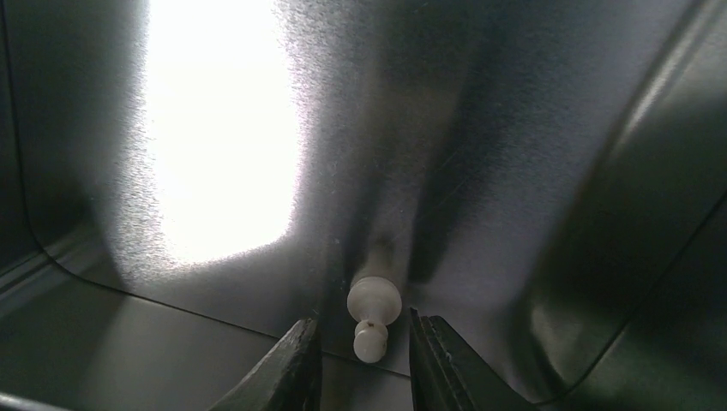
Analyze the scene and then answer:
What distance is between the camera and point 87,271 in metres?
0.118

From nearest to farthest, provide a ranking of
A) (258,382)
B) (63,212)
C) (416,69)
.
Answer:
(258,382) < (416,69) < (63,212)

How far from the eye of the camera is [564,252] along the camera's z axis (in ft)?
0.333

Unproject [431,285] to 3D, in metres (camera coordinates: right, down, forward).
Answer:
(0.020, 0.023, 0.109)

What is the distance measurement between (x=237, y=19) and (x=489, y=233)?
0.274ft

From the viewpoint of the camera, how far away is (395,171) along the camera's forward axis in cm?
9.7

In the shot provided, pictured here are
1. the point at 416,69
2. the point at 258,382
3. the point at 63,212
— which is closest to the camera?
the point at 258,382

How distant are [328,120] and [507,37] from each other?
0.149 ft

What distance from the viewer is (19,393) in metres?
0.085

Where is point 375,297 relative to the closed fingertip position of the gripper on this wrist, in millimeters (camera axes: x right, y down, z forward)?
(1, -9, 9)

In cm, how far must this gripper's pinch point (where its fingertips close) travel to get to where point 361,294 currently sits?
1.5

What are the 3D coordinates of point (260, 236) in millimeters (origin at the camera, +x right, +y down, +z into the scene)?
(-31, 8, 108)

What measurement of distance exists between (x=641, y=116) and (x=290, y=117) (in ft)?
0.278

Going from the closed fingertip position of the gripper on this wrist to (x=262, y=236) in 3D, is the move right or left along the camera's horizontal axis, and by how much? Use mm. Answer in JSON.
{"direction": "left", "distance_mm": 32}

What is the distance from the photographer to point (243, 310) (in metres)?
0.119

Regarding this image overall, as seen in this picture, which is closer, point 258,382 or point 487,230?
point 258,382

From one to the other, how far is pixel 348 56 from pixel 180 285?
8.8 centimetres

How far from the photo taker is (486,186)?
96 mm

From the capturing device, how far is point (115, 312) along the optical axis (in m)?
0.114

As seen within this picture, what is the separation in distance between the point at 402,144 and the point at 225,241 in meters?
0.060

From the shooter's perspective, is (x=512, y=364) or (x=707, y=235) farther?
(x=512, y=364)

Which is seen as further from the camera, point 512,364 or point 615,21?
point 512,364

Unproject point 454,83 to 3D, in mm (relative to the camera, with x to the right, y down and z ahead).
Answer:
(21, -30, 87)

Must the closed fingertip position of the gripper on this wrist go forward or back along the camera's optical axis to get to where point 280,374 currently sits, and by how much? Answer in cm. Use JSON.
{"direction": "back", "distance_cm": 3.1}

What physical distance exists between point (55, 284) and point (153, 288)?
1.11 inches

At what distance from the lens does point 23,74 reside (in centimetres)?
9.4

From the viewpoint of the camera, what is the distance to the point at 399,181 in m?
0.097
